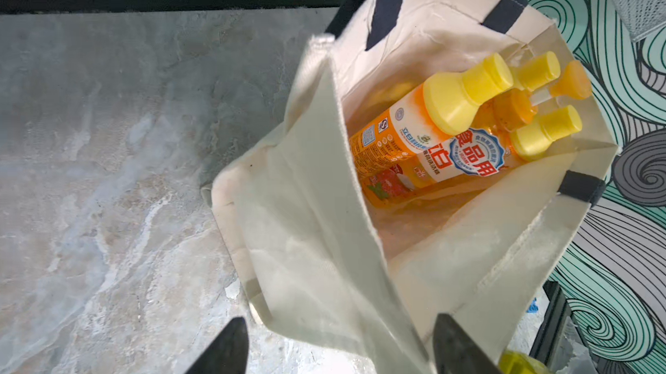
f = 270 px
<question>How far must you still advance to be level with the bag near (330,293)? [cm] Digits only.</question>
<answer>5.2</answer>
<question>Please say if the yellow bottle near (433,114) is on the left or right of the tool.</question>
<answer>right</answer>
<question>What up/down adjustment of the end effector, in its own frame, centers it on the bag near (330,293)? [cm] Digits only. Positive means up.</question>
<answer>-4.8</answer>
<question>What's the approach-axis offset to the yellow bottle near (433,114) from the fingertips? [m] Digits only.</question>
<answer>0.166</answer>
